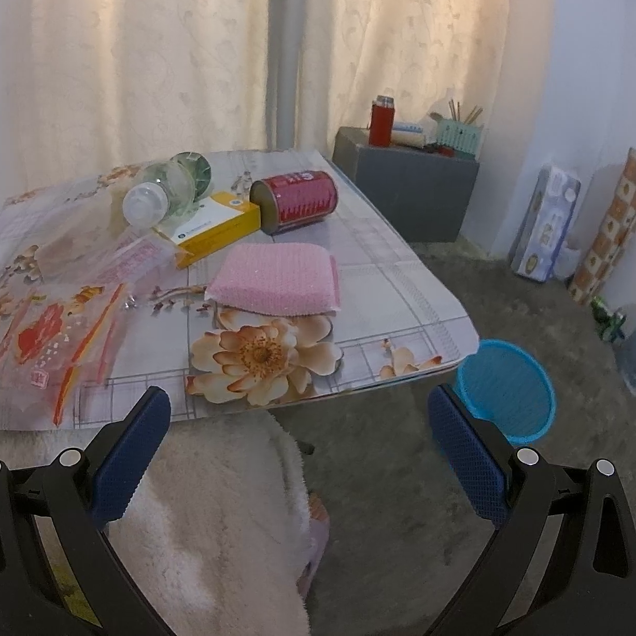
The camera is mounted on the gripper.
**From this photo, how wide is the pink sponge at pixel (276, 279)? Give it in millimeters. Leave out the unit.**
116

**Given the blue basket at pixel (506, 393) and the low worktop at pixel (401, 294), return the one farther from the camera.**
blue basket

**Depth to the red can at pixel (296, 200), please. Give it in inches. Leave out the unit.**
13.1

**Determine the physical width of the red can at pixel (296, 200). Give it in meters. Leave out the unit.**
0.065

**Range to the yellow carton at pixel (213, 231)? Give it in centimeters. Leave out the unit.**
31.8

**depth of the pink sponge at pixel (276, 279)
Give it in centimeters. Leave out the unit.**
28.2

